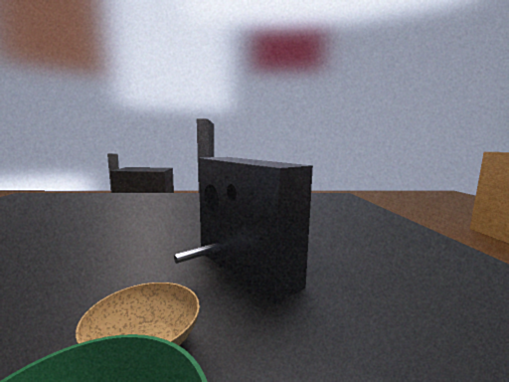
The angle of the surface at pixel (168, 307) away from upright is 51°.
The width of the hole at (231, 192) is 0.022 metres.
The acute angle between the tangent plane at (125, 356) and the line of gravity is 24°.
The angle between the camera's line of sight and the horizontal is 11°.
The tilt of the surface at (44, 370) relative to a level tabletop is 71°.
